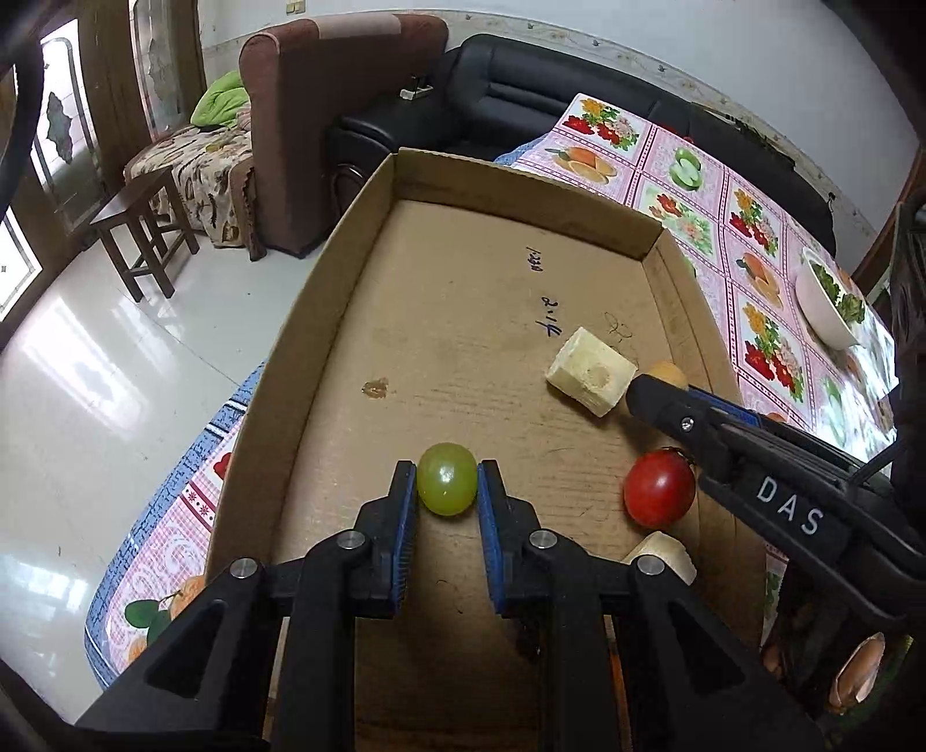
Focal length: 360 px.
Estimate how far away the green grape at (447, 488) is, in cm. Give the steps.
Real size ~ 2.6 cm
Endpoints: (447, 442), (447, 517)
Apparent size = 517 - 442 = 75 px
Distance = focal length * real size / apparent size = 360 * 2.6 / 75 = 12.5 cm
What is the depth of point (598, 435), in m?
0.152
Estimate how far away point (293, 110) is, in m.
0.792
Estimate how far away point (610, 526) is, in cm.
13.0
